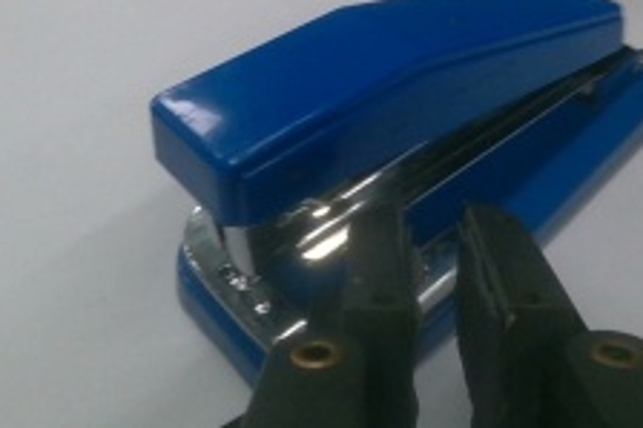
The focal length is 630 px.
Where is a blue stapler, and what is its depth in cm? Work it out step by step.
Location: (434, 101)
Opposite edges: (391, 2), (446, 331)
Apparent span = √((446 - 391)² + (331 - 2)²) = 334 px
Physical span ≈ 6.2 cm
Depth = focal length · physical span / apparent span = 630 · 6.2 / 334 = 11.7 cm
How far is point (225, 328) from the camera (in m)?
0.13
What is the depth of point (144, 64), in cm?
19.8
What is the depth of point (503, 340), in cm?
7.6
